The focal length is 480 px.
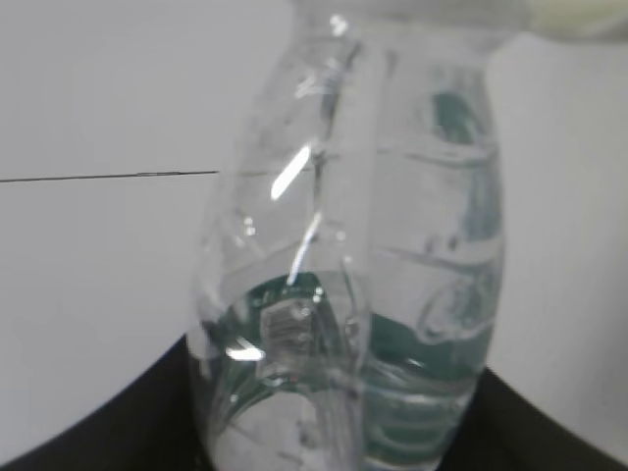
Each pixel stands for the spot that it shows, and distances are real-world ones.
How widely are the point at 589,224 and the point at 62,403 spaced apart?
390mm

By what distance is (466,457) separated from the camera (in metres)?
0.09

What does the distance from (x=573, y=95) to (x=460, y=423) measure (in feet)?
0.65

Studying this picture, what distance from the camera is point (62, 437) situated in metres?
0.07

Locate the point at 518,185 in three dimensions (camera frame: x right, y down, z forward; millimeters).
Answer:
(119, -20, 283)

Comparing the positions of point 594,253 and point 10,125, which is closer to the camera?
point 594,253

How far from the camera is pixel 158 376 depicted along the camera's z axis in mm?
91

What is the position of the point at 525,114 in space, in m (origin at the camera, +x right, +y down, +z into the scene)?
(0.119, -0.059, 0.274)

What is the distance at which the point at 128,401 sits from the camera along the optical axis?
0.271 ft

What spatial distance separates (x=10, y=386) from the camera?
1.263 ft

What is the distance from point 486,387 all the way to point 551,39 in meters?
0.22

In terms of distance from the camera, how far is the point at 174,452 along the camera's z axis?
0.09 m

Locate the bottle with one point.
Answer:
[363, 294]

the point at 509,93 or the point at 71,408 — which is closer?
the point at 509,93

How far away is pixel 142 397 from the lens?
3.29 inches

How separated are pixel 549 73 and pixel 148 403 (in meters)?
0.25

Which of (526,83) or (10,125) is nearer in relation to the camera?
(526,83)

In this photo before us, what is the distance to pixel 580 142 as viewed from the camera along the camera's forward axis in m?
0.23
